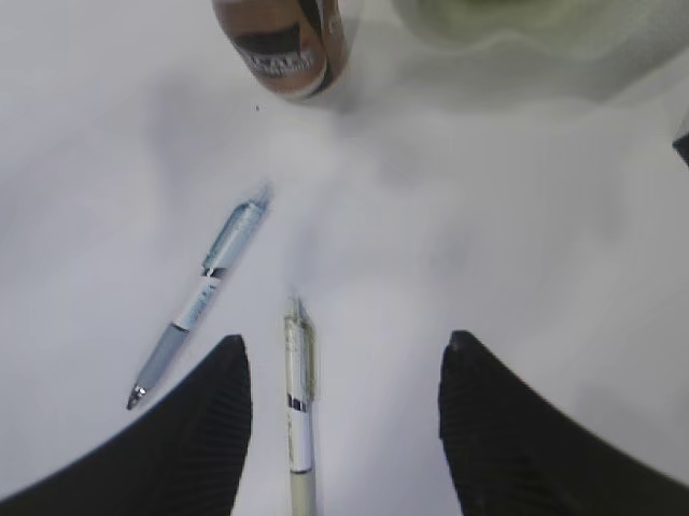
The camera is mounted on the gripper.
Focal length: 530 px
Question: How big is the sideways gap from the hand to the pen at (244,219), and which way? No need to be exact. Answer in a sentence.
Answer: The left-right offset of the pen at (244,219) with respect to the end effector is 5 centimetres left.

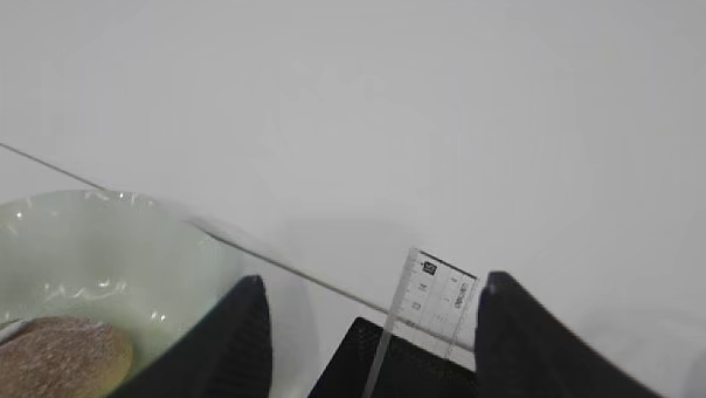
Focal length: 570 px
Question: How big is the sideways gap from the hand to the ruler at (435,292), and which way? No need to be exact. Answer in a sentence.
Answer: The left-right offset of the ruler at (435,292) with respect to the end effector is 3 centimetres right.

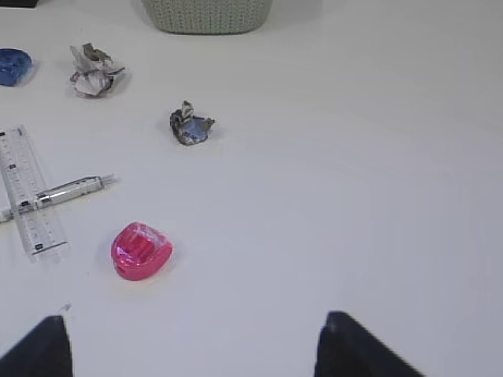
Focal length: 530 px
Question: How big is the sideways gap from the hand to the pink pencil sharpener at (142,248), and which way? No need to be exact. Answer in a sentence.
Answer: The left-right offset of the pink pencil sharpener at (142,248) with respect to the end effector is 3 centimetres left.

